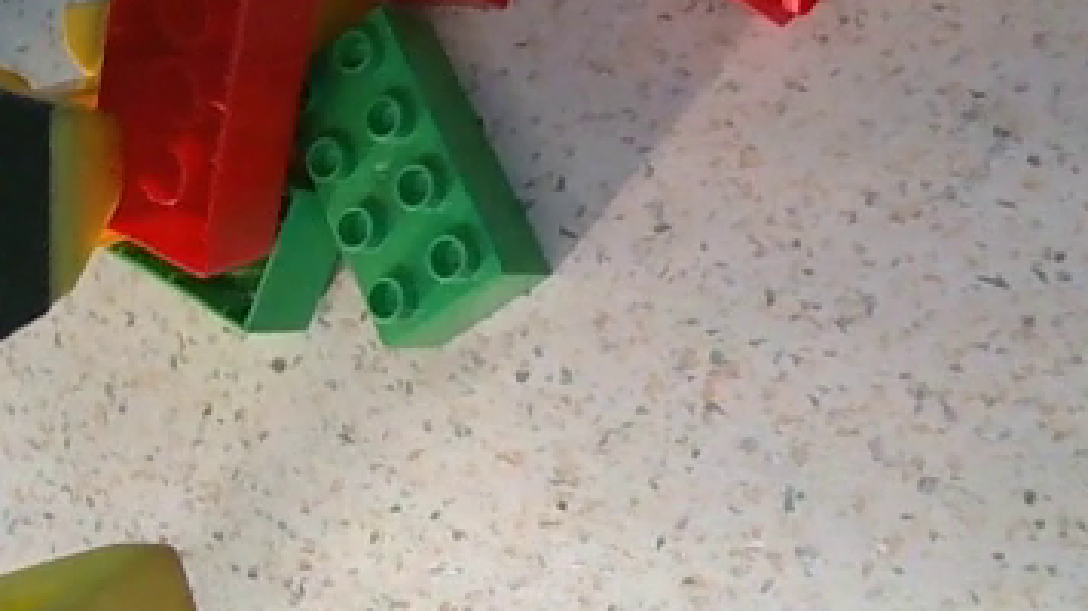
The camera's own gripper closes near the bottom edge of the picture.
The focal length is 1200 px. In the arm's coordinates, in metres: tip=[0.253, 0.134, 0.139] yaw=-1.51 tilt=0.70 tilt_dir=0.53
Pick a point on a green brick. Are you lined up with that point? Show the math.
Green brick: pixel (414, 193)
Where the gripper would land if lowered vertically: (978, 458)
Offset right in the image ≈ -0.102 m
Offset up in the image ≈ 0.050 m
Image right, in the arm's axes = (cos(yaw), sin(yaw)) = (cos(-1.51), sin(-1.51)) = (0.061, -0.998)
Image up, in the arm's axes = (-sin(yaw), cos(yaw)) = (0.998, 0.061)
Move = offset right · image right + offset up · image up = -0.102 · (0.061, -0.998) + 0.050 · (0.998, 0.061) = (0.044, 0.105) m
Goal = tip + move = (0.253, 0.134) + (0.044, 0.105) = (0.297, 0.239) m
Distance to move = √(0.044² + 0.105²) = 0.114 m
Lined up (within 0.02 m)? 0.114 ≥ 0.02, so no
